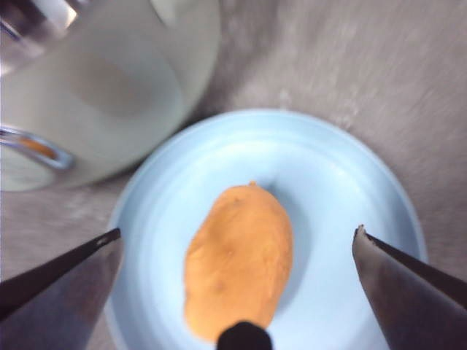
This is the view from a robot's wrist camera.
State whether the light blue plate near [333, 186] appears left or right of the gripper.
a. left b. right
b.
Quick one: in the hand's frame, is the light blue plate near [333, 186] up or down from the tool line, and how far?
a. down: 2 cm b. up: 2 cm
a.
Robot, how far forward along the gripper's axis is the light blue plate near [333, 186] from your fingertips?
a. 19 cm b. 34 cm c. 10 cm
c.
